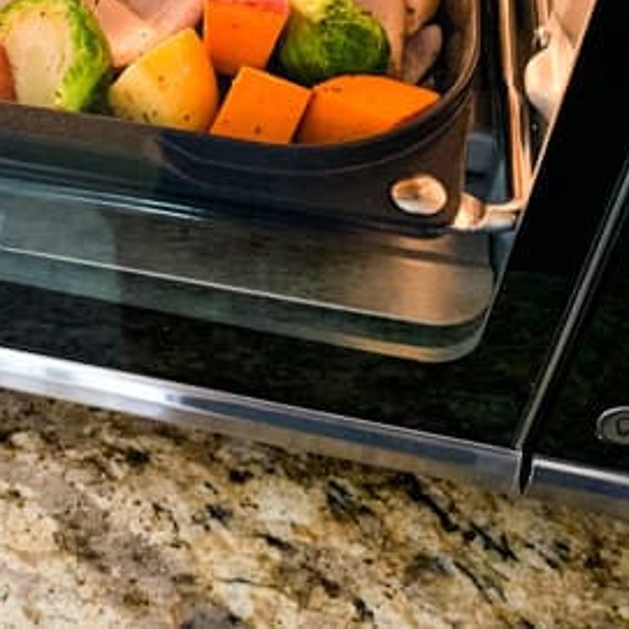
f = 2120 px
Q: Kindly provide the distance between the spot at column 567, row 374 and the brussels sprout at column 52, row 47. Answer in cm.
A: 16.3 cm
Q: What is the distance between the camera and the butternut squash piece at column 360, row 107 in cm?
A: 57.9 cm
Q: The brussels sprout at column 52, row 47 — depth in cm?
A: 58.9 cm
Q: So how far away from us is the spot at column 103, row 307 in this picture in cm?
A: 57.2 cm
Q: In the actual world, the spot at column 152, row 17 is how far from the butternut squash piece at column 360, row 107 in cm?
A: 7.1 cm
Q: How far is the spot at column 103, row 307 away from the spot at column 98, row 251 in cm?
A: 1.6 cm
